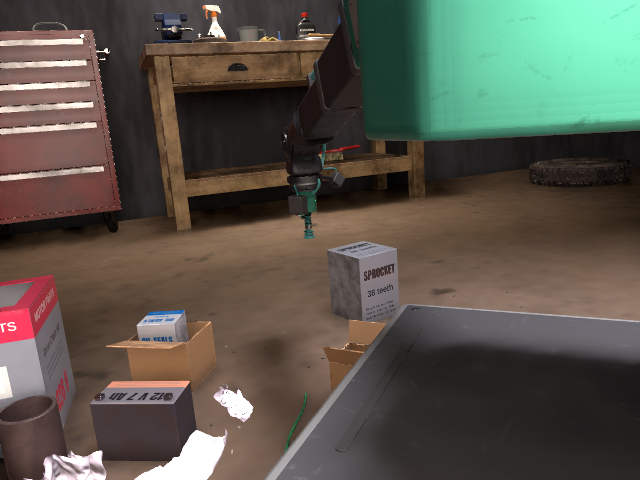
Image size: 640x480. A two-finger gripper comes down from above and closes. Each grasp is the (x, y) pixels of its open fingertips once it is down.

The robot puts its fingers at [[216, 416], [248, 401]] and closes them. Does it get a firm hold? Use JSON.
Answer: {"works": true}

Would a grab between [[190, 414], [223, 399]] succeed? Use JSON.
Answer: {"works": false, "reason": "misses"}

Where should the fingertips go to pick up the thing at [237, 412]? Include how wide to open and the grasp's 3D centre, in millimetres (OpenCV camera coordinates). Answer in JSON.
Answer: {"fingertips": [[215, 417], [252, 402]], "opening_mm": 72, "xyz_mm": [-149, 293, 923]}

